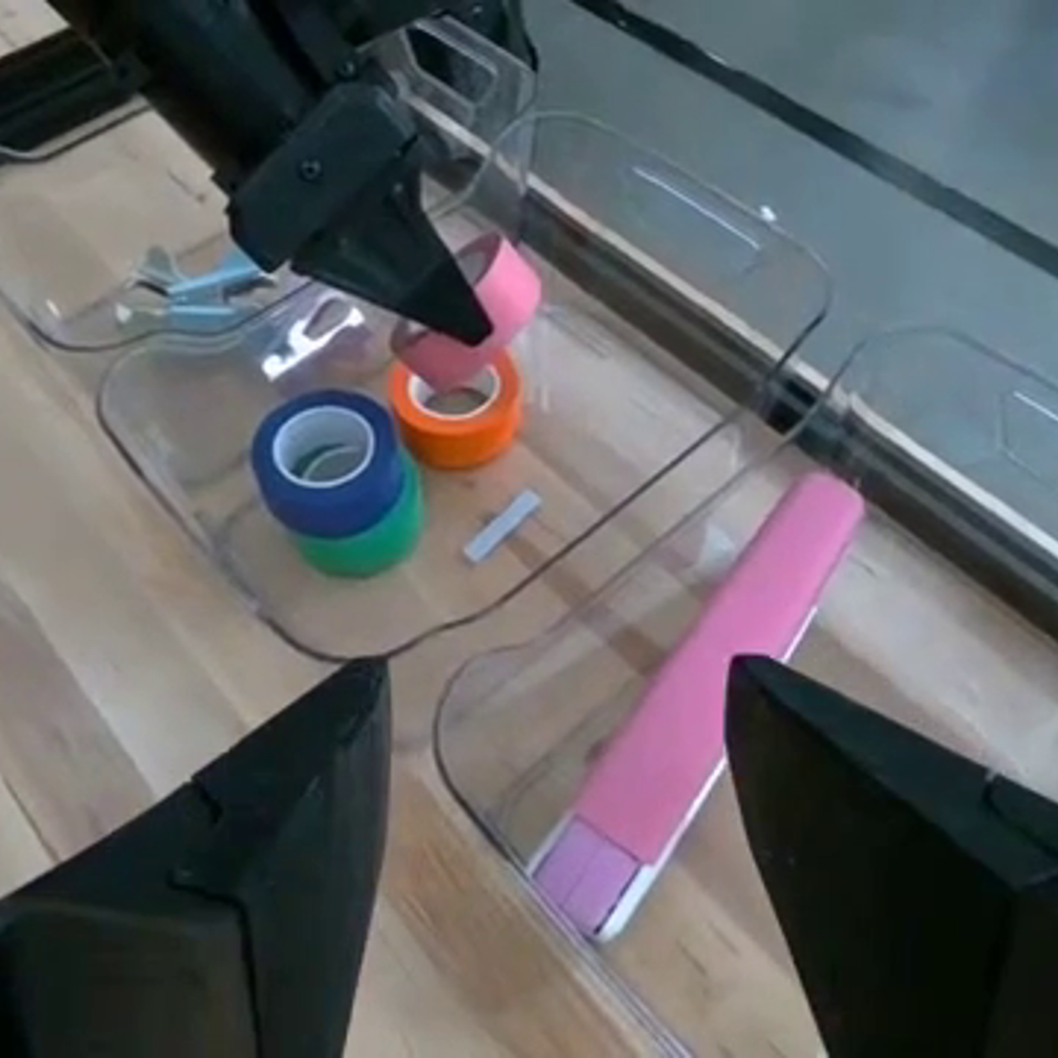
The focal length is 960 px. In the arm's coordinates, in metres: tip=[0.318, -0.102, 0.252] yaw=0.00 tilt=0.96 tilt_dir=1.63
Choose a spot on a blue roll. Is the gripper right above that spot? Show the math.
Blue roll: at (324, 451)
Where the gripper would land: (576, 1021)
Gap right in the image ≈ -0.096 m
Gap up in the image ≈ 0.216 m
Image right, in the arm's axes = (cos(yaw), sin(yaw)) = (cos(0.00), sin(0.00)) = (1.000, 0.000)
Image up, in the arm's axes = (-sin(yaw), cos(yaw)) = (0.000, 1.000)
Move = gap right × image right + gap up × image up = -0.096 × (1.000, 0.000) + 0.216 × (0.000, 1.000) = (-0.096, 0.216) m
Goal = tip + move = (0.318, -0.102) + (-0.096, 0.216) = (0.222, 0.114) m
Distance to move = √((-0.096)² + 0.216²) = 0.236 m
Lined up (within 0.02 m)? 0.236 ≥ 0.02, so no
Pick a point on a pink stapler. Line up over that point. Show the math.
Pink stapler: at (612, 841)
Where the gripper would land: (576, 1021)
Gap right in the image ≈ 0.014 m
Gap up in the image ≈ 0.045 m
Image right, in the arm's axes = (cos(yaw), sin(yaw)) = (cos(0.00), sin(0.00)) = (1.000, 0.000)
Image up, in the arm's axes = (-sin(yaw), cos(yaw)) = (0.000, 1.000)
Move = gap right × image right + gap up × image up = 0.014 × (1.000, 0.000) + 0.045 × (0.000, 1.000) = (0.014, 0.045) m
Goal = tip + move = (0.318, -0.102) + (0.014, 0.045) = (0.332, -0.057) m
Distance to move = √(0.014² + 0.045²) = 0.047 m
Lined up before the move (within 0.02 m)? 0.047 ≥ 0.02, so no
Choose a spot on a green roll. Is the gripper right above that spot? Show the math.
Green roll: at (357, 556)
Where the gripper would land: (576, 1021)
Gap right in the image ≈ -0.085 m
Gap up in the image ≈ 0.178 m
Image right, in the arm's axes = (cos(yaw), sin(yaw)) = (cos(0.00), sin(0.00)) = (1.000, 0.000)
Image up, in the arm's axes = (-sin(yaw), cos(yaw)) = (0.000, 1.000)
Move = gap right × image right + gap up × image up = -0.085 × (1.000, 0.000) + 0.178 × (0.000, 1.000) = (-0.085, 0.178) m
Goal = tip + move = (0.318, -0.102) + (-0.085, 0.178) = (0.233, 0.076) m
Distance to move = √((-0.085)² + 0.178²) = 0.197 m
Lined up (within 0.02 m)? 0.197 ≥ 0.02, so no
